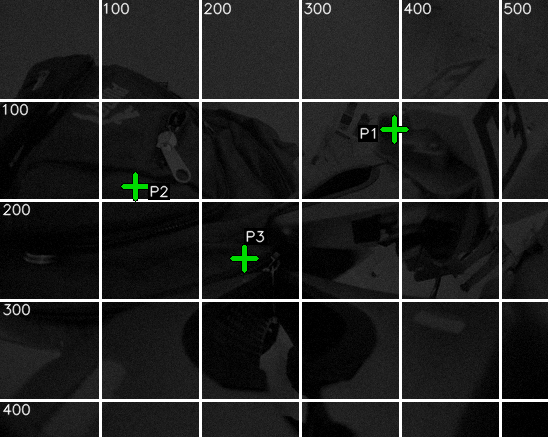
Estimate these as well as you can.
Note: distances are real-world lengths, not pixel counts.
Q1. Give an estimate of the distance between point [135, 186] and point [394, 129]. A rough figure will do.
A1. 18 cm

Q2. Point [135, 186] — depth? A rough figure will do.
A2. 8 cm

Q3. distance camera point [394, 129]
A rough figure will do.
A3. 9 cm

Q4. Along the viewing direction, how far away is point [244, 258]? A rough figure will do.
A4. 11 cm

